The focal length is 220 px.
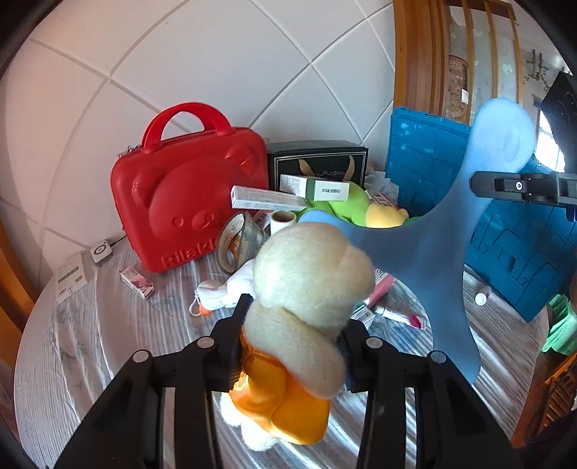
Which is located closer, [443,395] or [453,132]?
[443,395]

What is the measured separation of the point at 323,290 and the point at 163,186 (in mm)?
316

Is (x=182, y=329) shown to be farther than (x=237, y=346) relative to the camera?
Yes

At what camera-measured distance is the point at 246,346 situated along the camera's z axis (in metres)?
0.08

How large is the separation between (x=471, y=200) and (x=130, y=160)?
408mm

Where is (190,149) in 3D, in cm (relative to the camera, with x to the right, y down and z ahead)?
(-15.2, -15.0, 30.5)

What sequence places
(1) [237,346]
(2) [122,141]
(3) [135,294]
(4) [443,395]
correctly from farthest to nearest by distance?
(2) [122,141] > (3) [135,294] > (1) [237,346] > (4) [443,395]

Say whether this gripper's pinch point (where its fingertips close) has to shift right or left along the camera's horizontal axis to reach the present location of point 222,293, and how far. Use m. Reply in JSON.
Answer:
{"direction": "left", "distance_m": 0.086}

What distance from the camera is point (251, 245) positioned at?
38.1 cm

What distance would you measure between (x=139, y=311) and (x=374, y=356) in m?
0.39

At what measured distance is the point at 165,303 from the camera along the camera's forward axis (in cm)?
33.4

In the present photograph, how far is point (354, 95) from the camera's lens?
2.260 feet

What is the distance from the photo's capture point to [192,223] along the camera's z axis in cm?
34.3

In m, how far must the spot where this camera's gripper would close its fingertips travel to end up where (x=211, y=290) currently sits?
0.19

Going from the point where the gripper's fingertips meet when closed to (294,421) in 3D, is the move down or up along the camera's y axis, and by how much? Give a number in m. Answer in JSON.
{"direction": "down", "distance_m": 0.028}

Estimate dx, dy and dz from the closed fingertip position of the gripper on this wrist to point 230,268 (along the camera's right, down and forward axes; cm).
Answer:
(-9.6, 0.6, 23.9)

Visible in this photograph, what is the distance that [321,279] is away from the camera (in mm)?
72

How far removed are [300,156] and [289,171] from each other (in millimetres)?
42

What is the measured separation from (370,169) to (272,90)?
0.52 meters

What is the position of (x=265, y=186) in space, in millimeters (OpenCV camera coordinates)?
(-41, -112, 422)

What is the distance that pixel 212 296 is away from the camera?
0.28 metres

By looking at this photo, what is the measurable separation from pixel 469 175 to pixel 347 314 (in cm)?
12.9

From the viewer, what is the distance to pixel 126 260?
1.370ft

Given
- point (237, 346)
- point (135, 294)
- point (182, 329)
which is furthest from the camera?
point (135, 294)

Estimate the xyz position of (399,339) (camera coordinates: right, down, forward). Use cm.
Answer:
(16.9, 14.4, 28.0)

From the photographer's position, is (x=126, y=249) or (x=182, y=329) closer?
(x=182, y=329)

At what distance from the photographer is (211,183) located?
33.4cm
